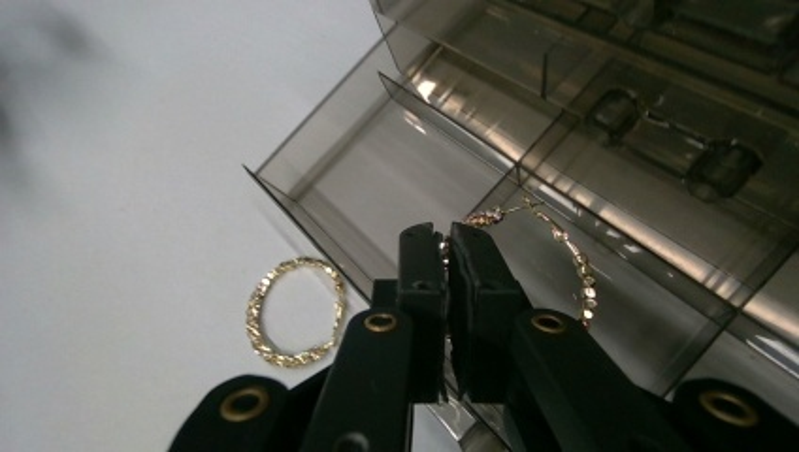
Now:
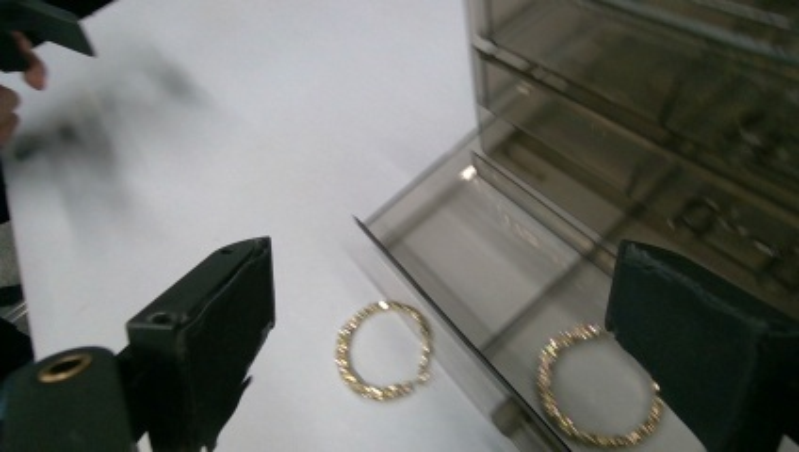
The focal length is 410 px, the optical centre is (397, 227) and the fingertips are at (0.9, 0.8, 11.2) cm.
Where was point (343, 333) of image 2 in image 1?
[255, 297]
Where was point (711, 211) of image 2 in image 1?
[631, 104]
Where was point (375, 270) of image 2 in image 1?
[286, 223]
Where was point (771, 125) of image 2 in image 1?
out of view
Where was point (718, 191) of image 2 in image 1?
[637, 74]
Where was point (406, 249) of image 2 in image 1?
[318, 197]
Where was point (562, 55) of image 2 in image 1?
out of view
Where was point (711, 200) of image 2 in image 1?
[631, 89]
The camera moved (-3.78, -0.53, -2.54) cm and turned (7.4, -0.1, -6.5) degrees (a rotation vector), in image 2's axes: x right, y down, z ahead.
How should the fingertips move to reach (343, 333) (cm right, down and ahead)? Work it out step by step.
In image 1: (255, 297)
Lens distortion: small
With the camera's turn undone = (255, 297) rotated by (-7.4, 0.1, 6.5) degrees = (242, 336)
Shift in x = 242 - 343 = -101 px
Pixels from centre = 242 - 397 = -155 px
Depth = (focal length * move right - pixels from centre * move ahead) / shift = (410 * (-3.78) - (-155) * (-2.54)) / (-101) = (-1549.8 - 393.7) / (-101) = -1943.5 / (-101) = 19.2 cm
Right of the camera = (x - centre x) * depth / focal length = (343 - 397) * 19.2 / 410 = -2.5 cm
Down from the camera = (y - centre y) * depth / focal length = (333 - 227) * 19.2 / 410 = 5.0 cm
From the fingertips = (right, down, depth) - fingertips = (-2.5, 5.0, 19.2) - (0.9, 0.8, 11.2) = (-3.4, 4.2, 8.0) cm
Would closing now pinch that exact spot? no
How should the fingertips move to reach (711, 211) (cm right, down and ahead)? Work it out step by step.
In image 1: (631, 104)
Lens distortion: small
With the camera's turn undone = (631, 104) rotated by (-7.4, 0.1, 6.5) degrees = (635, 186)
Shift in x = 635 - 711 = -76 px
Pixels from centre = 635 - 397 = 238 px
Depth = (focal length * move right - pixels from centre * move ahead) / shift = (410 * (-3.78) - 238 * (-2.54)) / (-76) = (-1549.8 - (-604.52)) / (-76) = -945.28 / (-76) = 12.4 cm
Right of the camera = (x - centre x) * depth / focal length = (711 - 397) * 12.4 / 410 = 9.5 cm
Down from the camera = (y - centre y) * depth / focal length = (211 - 227) * 12.4 / 410 = -0.5 cm
From the fingertips = (right, down, depth) - fingertips = (9.5, -0.5, 12.4) - (0.9, 0.8, 11.2) = (8.6, -1.3, 1.2) cm
Would closing now pinch that exact spot? no
